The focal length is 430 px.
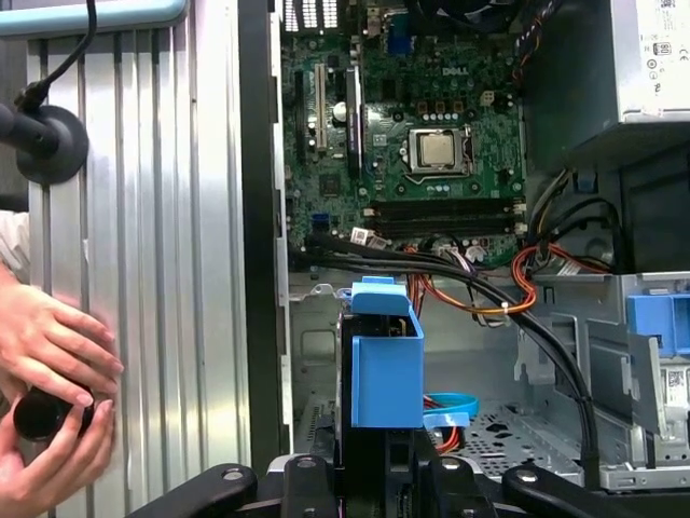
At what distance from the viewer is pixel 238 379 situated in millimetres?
440

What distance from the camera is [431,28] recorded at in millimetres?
389

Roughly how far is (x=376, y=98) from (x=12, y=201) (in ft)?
2.09

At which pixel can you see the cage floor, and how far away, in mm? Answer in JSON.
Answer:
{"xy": [507, 426], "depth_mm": 393}

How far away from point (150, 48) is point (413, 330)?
0.47 m

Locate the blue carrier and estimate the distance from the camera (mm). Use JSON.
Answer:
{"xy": [385, 372], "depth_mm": 113}

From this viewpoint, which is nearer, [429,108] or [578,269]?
[578,269]

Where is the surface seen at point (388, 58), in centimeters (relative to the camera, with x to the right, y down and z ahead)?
(4.4, -21.1, 43.6)

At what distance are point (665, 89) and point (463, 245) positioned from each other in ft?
0.64

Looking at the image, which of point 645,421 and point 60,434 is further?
point 60,434

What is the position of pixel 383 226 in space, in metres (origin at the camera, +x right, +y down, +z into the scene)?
(0.037, -0.038, 0.422)

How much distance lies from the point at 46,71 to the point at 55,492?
42.4 centimetres

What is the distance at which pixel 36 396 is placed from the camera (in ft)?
1.28

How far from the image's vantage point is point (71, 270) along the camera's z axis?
44.1 centimetres

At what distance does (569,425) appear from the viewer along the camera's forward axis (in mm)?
362

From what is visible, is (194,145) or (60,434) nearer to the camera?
(60,434)

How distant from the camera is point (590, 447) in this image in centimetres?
29.6

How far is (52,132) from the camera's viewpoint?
1.416ft

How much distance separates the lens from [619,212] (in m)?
0.44
